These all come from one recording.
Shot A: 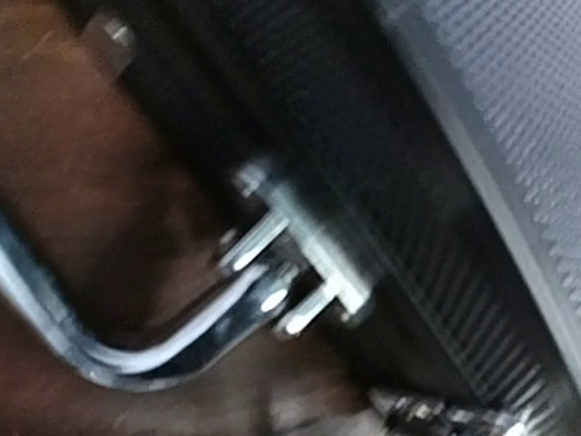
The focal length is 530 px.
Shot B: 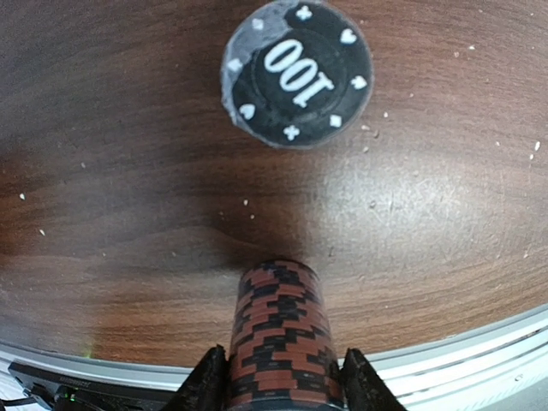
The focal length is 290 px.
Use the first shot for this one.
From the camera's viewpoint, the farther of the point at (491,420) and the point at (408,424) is the point at (408,424).
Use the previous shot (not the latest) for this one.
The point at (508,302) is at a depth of seven centimetres.
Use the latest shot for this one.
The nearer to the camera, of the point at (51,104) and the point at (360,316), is the point at (51,104).
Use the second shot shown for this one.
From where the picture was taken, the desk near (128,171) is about eleven centimetres away.
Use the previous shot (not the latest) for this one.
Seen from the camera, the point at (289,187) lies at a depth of eight centimetres.
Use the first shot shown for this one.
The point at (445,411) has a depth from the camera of ten centimetres.
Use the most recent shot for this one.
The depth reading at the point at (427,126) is ten centimetres.
